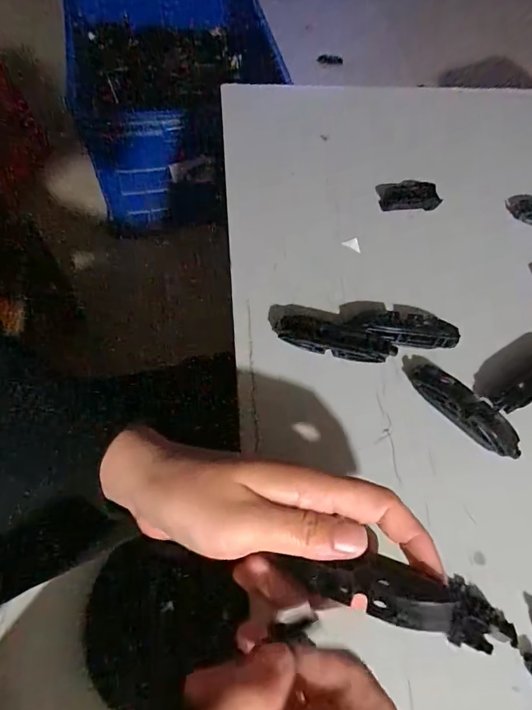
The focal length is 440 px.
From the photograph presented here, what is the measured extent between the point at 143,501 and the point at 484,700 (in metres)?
0.203

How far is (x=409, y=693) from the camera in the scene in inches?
8.79

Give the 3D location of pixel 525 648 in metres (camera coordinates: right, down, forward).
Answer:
(0.140, 0.158, 0.236)

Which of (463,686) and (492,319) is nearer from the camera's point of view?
(463,686)

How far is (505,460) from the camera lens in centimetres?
27.5

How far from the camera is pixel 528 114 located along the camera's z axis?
446 millimetres

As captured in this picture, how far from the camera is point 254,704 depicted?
14.4 centimetres

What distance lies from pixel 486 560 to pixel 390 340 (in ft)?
0.472

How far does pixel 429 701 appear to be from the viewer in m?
0.223

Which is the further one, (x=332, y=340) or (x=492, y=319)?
(x=492, y=319)

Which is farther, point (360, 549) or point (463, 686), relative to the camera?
point (463, 686)

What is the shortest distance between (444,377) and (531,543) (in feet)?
0.356

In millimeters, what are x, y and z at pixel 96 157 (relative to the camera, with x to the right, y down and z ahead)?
(-96, -112, 248)

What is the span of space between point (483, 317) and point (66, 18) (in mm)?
347

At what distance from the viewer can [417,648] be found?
230mm

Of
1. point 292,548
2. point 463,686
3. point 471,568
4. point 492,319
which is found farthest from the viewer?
point 492,319

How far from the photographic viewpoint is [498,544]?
0.258m

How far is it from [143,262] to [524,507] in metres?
0.303

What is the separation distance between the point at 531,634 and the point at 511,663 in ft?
0.065

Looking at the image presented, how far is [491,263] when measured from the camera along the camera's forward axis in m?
0.360

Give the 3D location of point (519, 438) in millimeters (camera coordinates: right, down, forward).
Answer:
(160, 53, 277)

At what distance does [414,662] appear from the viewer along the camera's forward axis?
22.8 centimetres

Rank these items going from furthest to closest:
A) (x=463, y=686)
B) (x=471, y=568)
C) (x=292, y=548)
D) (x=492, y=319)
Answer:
(x=492, y=319), (x=471, y=568), (x=463, y=686), (x=292, y=548)
